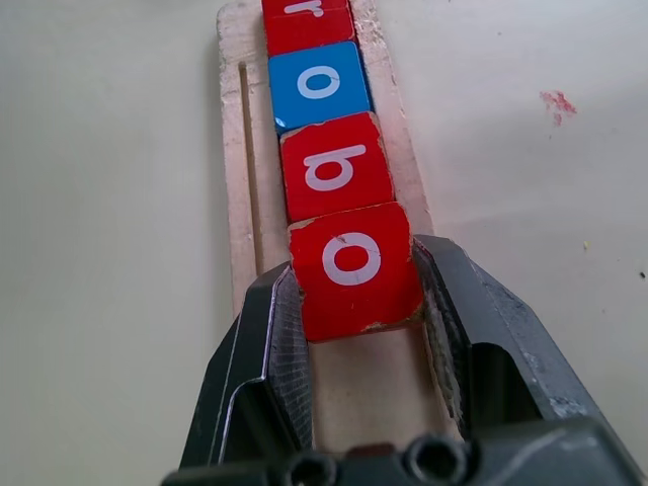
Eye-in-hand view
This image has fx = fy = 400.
1. Let's figure out how wide the small blue tile at (309, 95) is. (Unit: cm)
The small blue tile at (309, 95): about 3.0 centimetres.
